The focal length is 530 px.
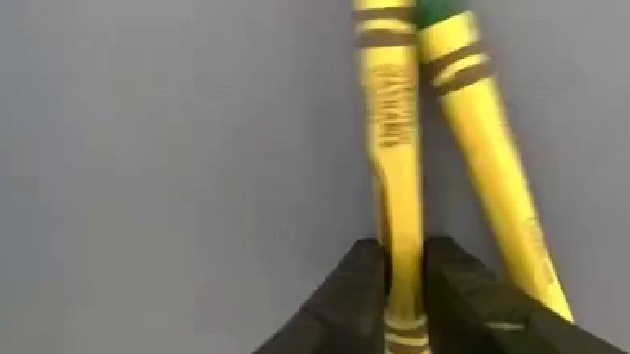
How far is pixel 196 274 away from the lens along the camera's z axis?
0.110 metres

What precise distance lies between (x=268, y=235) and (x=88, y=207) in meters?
0.036

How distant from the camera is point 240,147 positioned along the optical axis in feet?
0.333

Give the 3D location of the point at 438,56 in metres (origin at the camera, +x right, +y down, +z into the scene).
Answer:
(0.020, -0.019, 0.084)

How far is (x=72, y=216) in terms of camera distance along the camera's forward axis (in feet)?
0.359

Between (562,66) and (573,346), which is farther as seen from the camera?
(562,66)

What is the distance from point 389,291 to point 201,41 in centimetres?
5.6

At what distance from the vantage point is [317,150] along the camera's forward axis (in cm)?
10.0

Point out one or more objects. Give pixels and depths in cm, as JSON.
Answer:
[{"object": "yellow crayon", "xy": [390, 168], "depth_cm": 8.6}]

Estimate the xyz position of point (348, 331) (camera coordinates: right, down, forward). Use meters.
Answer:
(0.004, 0.020, 0.067)

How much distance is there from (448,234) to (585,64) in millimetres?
39

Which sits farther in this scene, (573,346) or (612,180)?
(612,180)

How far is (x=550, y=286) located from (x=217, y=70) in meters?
0.071

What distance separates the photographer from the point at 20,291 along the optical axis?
116 millimetres

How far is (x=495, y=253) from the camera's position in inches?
3.93

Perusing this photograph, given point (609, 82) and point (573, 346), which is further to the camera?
point (609, 82)

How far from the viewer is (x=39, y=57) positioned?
0.101 metres

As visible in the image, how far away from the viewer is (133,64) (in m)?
0.100
